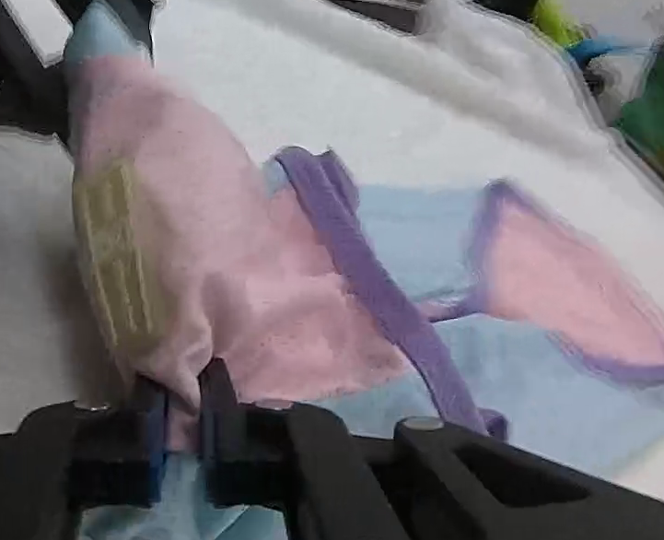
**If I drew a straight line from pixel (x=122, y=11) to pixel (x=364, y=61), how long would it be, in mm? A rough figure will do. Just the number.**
324

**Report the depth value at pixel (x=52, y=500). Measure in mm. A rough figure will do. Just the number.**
68

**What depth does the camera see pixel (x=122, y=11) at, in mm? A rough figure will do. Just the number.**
195

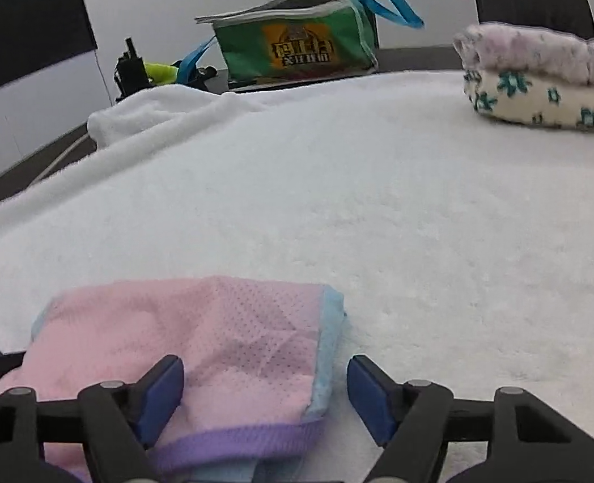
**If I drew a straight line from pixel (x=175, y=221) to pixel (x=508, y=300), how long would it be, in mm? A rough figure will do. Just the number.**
237

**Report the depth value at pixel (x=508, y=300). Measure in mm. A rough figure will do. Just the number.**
184

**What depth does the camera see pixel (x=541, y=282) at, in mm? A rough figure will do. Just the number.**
189

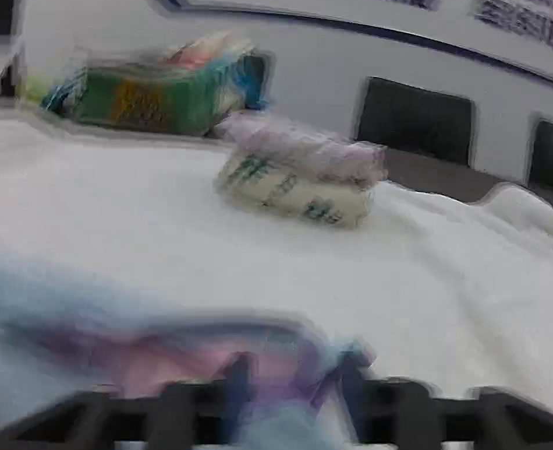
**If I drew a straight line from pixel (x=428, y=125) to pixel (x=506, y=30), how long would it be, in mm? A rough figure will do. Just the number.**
1301

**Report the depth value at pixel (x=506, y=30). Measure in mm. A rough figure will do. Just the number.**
2223

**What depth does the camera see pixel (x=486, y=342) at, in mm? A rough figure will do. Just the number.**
291

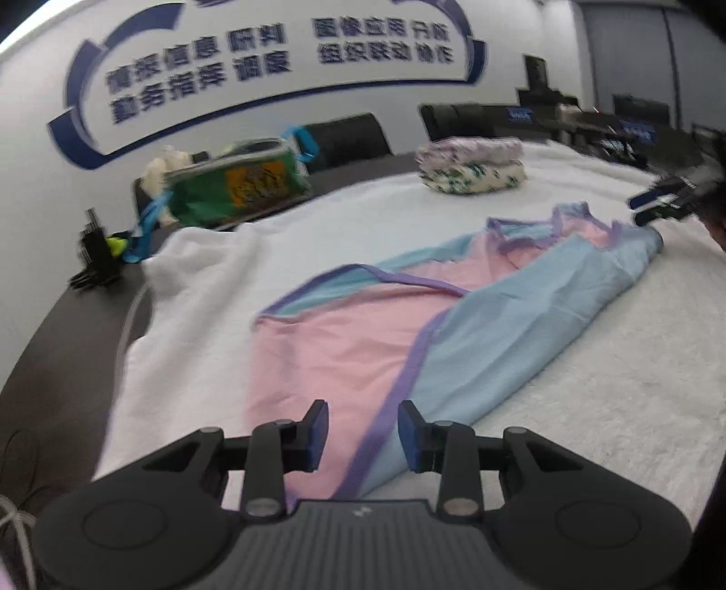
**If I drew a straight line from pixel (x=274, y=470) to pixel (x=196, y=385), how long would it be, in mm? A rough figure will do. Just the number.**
196

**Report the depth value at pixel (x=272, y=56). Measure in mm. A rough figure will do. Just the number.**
1876

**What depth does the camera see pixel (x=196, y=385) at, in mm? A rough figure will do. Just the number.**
236

